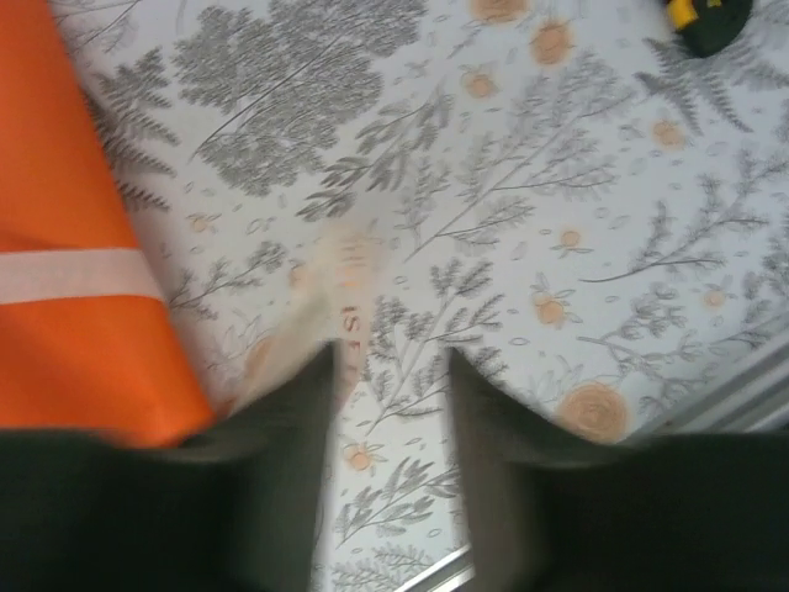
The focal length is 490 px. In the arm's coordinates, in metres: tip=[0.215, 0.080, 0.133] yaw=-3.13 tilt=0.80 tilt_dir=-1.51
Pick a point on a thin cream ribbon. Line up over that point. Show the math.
Thin cream ribbon: at (33, 276)
Where the gripper would land: (405, 312)
Offset right in the image ≈ -0.180 m
Offset up in the image ≈ 0.021 m
Image right, in the arm's axes = (cos(yaw), sin(yaw)) = (cos(-3.13), sin(-3.13)) = (-1.000, -0.012)
Image up, in the arm's axes = (-sin(yaw), cos(yaw)) = (0.012, -1.000)
Move = offset right × image right + offset up × image up = -0.180 × (-1.000, -0.012) + 0.021 × (0.012, -1.000) = (0.180, -0.019) m
Goal = tip + move = (0.215, 0.080) + (0.180, -0.019) = (0.395, 0.061) m
Length of the move = √(0.180² + (-0.019)²) = 0.181 m
Already lined up (within 0.02 m)? 0.181 ≥ 0.02, so no
